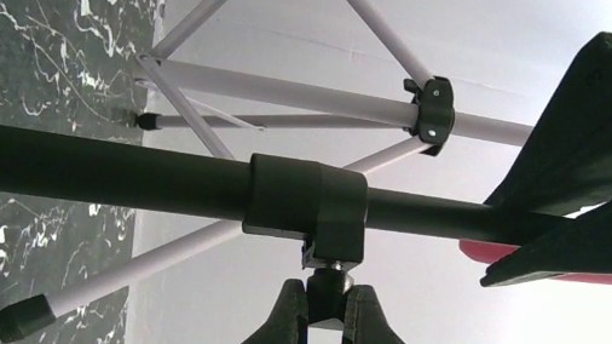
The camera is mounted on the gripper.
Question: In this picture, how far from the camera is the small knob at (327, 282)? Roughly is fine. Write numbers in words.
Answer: five inches

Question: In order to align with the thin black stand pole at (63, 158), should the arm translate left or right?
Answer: left

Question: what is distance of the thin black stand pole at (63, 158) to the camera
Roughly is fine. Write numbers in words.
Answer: four inches

